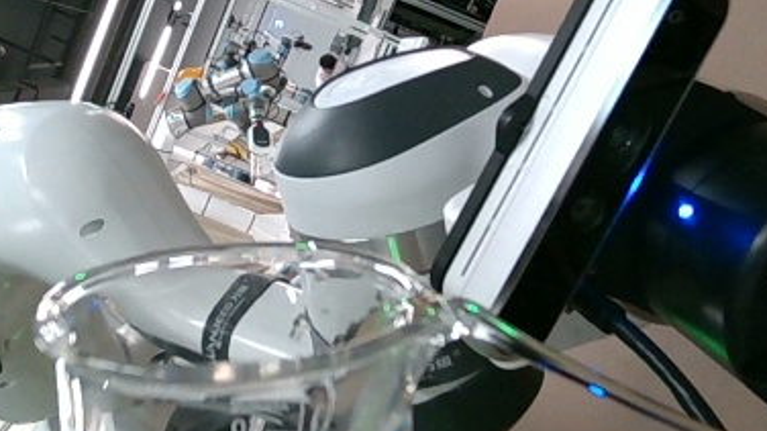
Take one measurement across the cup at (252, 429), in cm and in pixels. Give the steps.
Physical size ≈ 4.8 cm
Endpoints: (62, 429), (411, 429)
Apparent size = 411 - 62 = 349 px
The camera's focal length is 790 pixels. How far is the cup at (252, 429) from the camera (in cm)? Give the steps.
Distance = focal length × physical size / apparent size = 790 × 4.8 / 349 = 10.9 cm
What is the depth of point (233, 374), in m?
0.11
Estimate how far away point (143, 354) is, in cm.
13.7
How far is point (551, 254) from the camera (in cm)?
19.9
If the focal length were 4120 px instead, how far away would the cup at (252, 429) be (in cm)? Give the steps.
Distance = focal length × physical size / apparent size = 4120 × 4.8 / 349 = 56.7 cm
